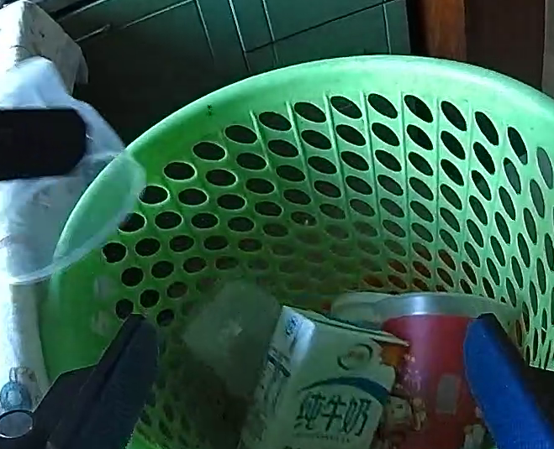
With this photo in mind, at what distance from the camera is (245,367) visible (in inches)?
12.21

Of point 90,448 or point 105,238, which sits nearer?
point 90,448

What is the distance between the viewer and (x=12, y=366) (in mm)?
172

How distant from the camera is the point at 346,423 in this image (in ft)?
0.894

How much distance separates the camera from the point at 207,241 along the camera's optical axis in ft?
1.117

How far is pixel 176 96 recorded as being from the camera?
3.129ft

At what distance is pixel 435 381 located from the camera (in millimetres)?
270

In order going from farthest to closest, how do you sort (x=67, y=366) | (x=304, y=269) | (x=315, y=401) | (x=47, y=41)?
(x=47, y=41) → (x=304, y=269) → (x=315, y=401) → (x=67, y=366)

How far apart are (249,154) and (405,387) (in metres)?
0.174

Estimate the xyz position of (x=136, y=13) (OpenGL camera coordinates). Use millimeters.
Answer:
(-250, 364, -829)

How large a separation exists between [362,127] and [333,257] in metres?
0.111

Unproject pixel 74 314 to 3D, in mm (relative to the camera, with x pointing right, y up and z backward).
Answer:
(-89, -40, -214)

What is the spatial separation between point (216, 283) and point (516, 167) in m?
0.202

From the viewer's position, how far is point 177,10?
0.854 m

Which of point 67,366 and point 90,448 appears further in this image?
point 67,366

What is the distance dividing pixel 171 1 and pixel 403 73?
67.9 centimetres

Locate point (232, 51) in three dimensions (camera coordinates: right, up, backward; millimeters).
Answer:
(-87, 327, -944)

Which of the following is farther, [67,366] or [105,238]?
[105,238]

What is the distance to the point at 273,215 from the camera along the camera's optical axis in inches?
14.17

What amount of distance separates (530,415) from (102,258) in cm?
22.6

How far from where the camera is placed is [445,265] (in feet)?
1.192

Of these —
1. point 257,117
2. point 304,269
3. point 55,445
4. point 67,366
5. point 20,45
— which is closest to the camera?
point 55,445

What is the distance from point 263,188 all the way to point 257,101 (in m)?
0.061
